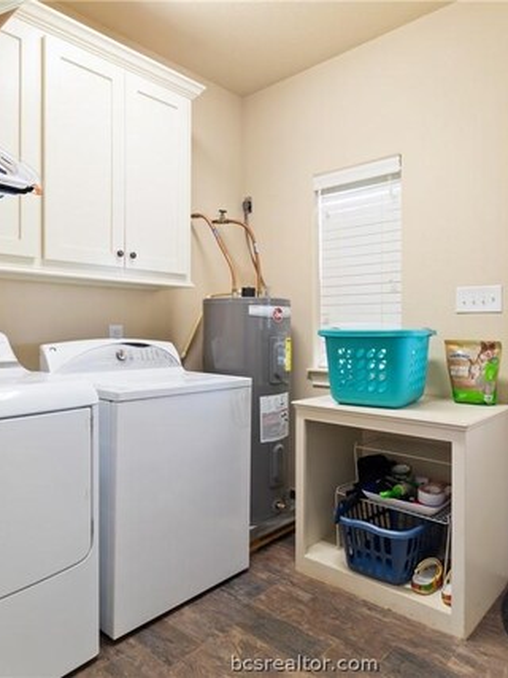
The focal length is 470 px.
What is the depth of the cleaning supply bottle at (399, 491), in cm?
205.1
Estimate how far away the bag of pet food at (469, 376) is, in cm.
204.4
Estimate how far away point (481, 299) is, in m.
2.125
